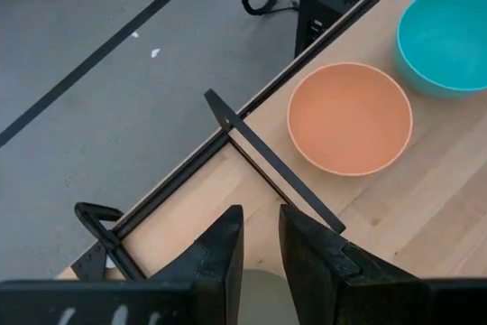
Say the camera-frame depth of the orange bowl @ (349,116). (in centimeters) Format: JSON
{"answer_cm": 40.6}
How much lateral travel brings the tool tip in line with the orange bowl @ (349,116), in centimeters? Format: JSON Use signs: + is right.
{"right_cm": 14.3}
